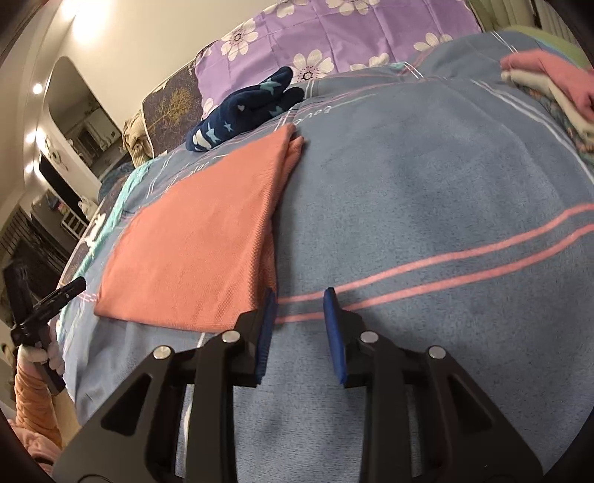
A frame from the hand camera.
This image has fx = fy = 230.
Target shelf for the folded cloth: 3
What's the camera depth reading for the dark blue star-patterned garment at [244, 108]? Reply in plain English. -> Its depth is about 15.5 in.
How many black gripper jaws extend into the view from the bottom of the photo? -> There are two black gripper jaws.
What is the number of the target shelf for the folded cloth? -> Shelf 3
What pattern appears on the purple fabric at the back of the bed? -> White flowers
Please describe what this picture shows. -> A gripper is held over a bed with a blue-grey cover, on which lie a folded coral-coloured cloth, a dark blue cloth item and other folded fabrics, while a gloved hand holding a black device is visible at the left.
